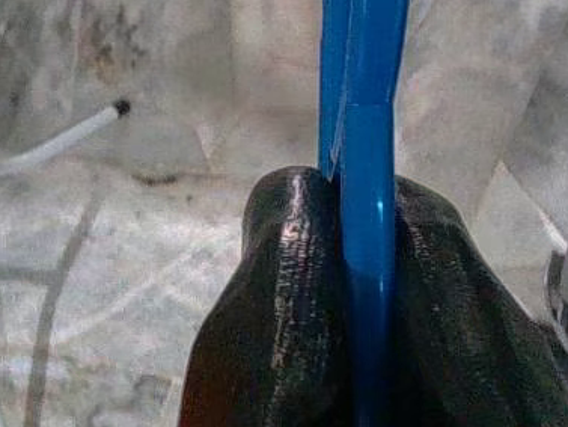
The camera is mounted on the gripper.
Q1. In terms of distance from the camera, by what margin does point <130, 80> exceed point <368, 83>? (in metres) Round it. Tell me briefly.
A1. Approximately 0.98 m.

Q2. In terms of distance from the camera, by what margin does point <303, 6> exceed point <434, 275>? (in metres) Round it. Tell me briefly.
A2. Approximately 0.97 m.

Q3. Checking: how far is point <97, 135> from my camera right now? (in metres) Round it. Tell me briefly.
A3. 1.02 m.

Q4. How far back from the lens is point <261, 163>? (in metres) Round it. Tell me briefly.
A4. I'd estimate 0.93 m.

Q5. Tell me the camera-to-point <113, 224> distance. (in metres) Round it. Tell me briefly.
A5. Maybe 0.95 m.

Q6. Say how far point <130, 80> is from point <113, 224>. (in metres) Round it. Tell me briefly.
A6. Around 0.26 m, point to point.

